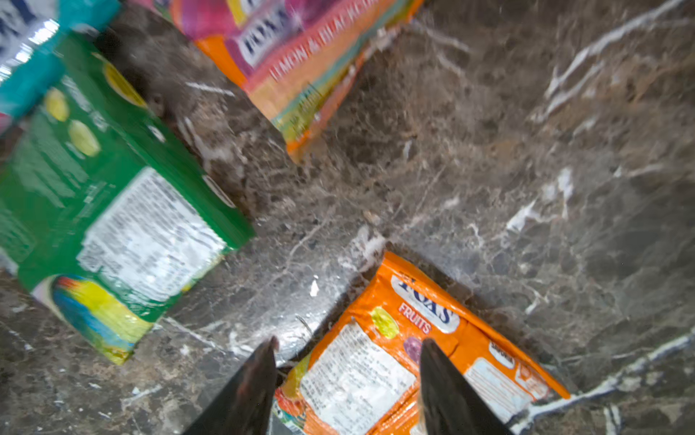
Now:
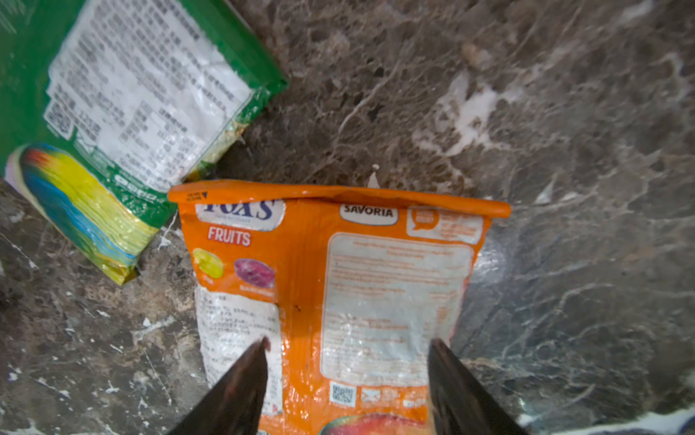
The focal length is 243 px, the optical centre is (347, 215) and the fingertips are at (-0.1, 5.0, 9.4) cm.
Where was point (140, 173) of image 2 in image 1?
[147, 291]
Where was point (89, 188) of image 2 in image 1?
[106, 302]
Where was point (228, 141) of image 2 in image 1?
[213, 265]
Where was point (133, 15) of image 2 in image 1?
[152, 202]
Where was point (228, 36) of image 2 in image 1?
[216, 217]
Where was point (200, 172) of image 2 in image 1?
[191, 284]
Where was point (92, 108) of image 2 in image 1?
[117, 255]
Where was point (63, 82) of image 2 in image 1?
[97, 239]
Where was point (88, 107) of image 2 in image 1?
[115, 254]
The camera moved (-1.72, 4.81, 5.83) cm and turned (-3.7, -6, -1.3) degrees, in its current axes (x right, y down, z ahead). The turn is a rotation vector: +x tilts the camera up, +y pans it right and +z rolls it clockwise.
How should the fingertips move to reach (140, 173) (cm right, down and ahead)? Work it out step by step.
In image 1: (147, 291)
Lens distortion: small, but non-square pixels can throw off triangulation
Depth ≈ 10.5 cm
Right of the camera = (x - centre x) × depth / focal length = (140 - 347) × 10.5 / 243 = -8.9 cm
Down from the camera = (y - centre y) × depth / focal length = (173 - 215) × 10.5 / 243 = -1.8 cm
From the fingertips = (right, down, depth) - fingertips = (-8.9, -1.8, 10.5) - (-0.1, 5.0, 9.4) = (-8.8, -6.8, 1.1) cm
Between the fingers? no
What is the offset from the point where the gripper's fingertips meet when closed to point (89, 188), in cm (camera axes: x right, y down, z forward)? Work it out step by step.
In image 1: (106, 302)
Lens distortion: small, but non-square pixels can throw off triangulation
Depth ≈ 10.8 cm
Right of the camera = (x - centre x) × depth / focal length = (89 - 347) × 10.8 / 243 = -11.5 cm
Down from the camera = (y - centre y) × depth / focal length = (188 - 215) × 10.8 / 243 = -1.2 cm
From the fingertips = (right, down, depth) - fingertips = (-11.5, -1.2, 10.8) - (-0.1, 5.0, 9.4) = (-11.4, -6.2, 1.4) cm
Between the fingers? no
